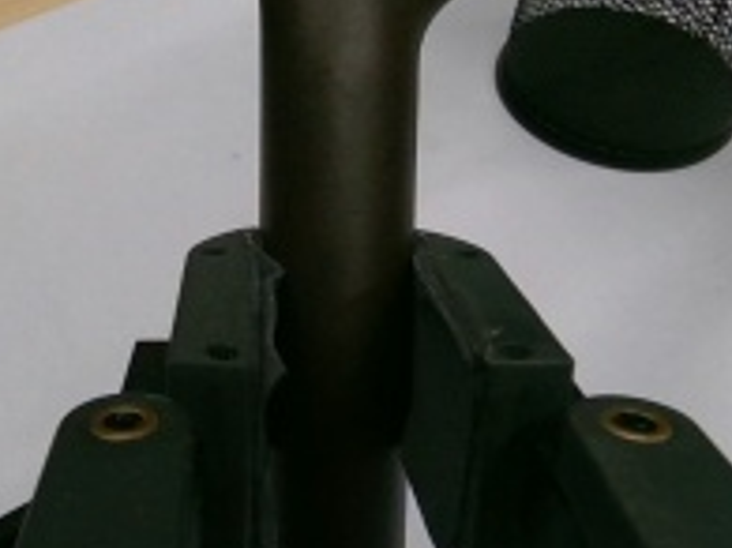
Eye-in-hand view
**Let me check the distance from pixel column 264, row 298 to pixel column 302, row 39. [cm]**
3cm

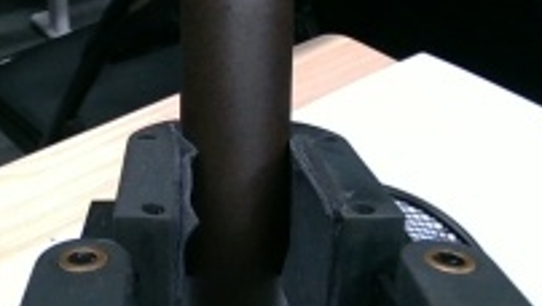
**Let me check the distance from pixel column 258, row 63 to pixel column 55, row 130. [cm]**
61cm

